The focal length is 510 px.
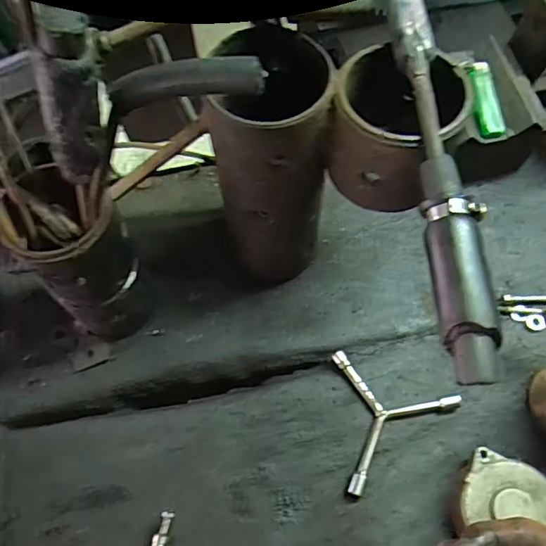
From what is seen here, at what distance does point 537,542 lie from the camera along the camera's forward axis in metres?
0.278

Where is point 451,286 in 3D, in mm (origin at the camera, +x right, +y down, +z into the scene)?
(92, 7, 264)

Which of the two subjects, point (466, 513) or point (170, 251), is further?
point (170, 251)

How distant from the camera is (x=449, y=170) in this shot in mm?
287

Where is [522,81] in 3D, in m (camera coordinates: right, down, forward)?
(0.251, -0.193, 0.516)

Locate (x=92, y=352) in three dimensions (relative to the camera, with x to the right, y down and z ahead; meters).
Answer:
(-0.174, 0.076, 0.494)

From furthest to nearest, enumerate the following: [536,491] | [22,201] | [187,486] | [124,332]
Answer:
[124,332] → [187,486] → [536,491] → [22,201]

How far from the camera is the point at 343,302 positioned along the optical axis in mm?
515

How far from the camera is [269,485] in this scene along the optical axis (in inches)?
17.99

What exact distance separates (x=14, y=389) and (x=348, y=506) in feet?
1.067

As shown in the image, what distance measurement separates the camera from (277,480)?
1.506ft

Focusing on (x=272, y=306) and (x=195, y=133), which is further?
(x=272, y=306)

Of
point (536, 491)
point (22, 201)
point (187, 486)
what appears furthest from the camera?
point (187, 486)

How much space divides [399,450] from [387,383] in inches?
2.39

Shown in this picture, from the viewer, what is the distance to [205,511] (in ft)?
1.476

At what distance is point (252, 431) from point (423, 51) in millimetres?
344

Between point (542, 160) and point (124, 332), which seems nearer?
point (124, 332)

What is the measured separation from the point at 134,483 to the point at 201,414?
0.082 meters

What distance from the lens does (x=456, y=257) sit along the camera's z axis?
0.267 metres

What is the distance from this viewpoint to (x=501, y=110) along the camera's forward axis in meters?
0.504

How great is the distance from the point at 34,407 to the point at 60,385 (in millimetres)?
28

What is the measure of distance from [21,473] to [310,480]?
0.256 meters

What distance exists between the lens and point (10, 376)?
488 mm
